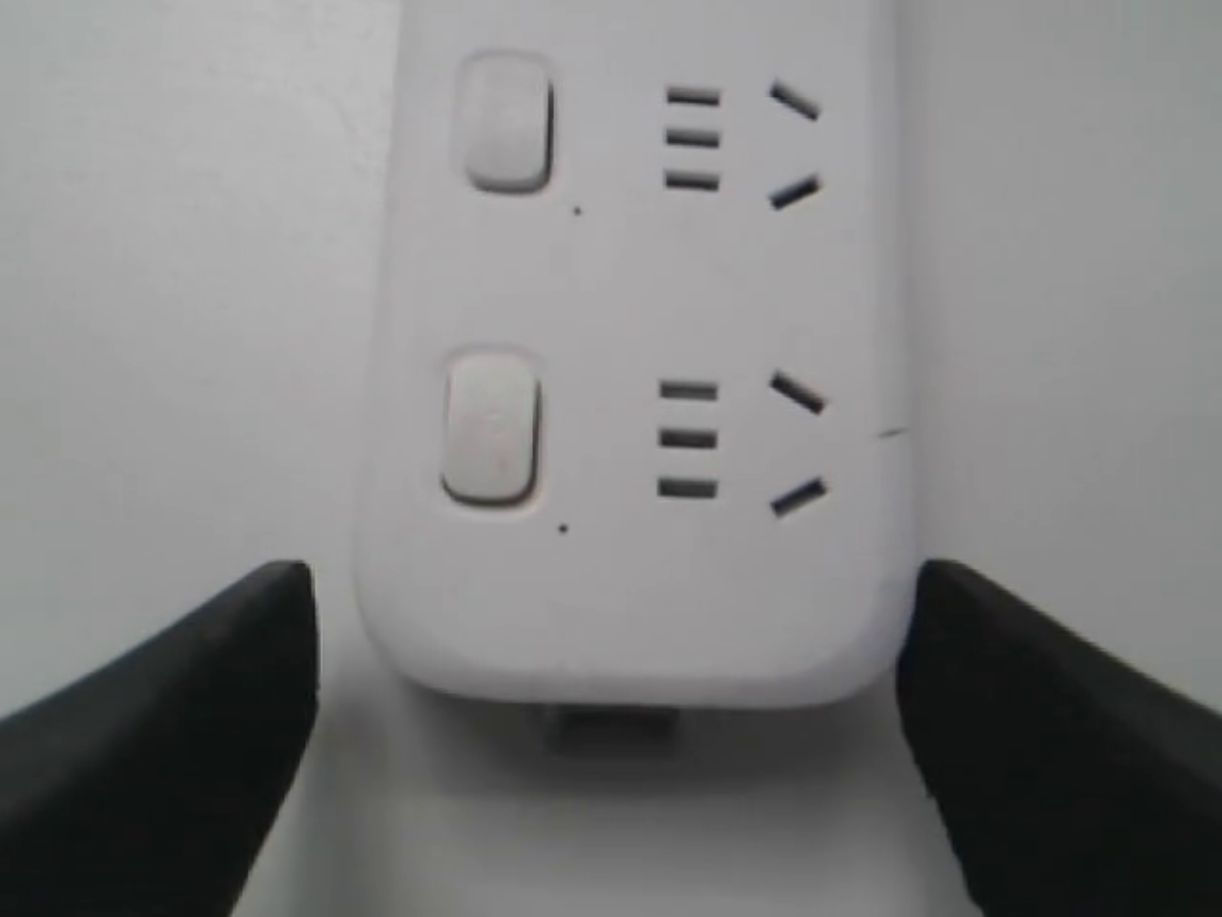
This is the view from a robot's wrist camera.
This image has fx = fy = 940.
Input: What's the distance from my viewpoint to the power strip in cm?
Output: roughly 11.7 centimeters
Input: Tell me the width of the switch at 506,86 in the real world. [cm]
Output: roughly 1.2 centimeters
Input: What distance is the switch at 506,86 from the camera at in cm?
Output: roughly 13.0 centimeters
